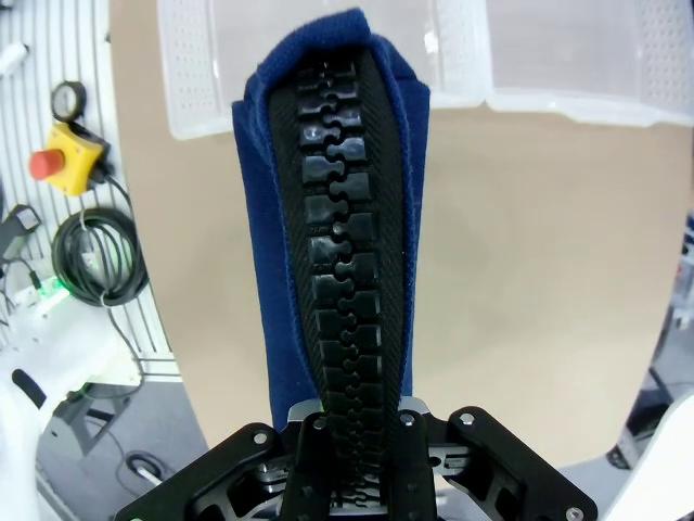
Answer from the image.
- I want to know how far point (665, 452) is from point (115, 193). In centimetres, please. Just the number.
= 101.7
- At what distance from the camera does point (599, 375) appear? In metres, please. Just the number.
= 0.410
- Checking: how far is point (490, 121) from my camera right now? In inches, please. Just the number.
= 12.0
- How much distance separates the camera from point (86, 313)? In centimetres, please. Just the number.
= 49.6
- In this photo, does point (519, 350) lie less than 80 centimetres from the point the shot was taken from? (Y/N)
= Y.
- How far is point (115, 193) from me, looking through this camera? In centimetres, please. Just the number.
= 47.1
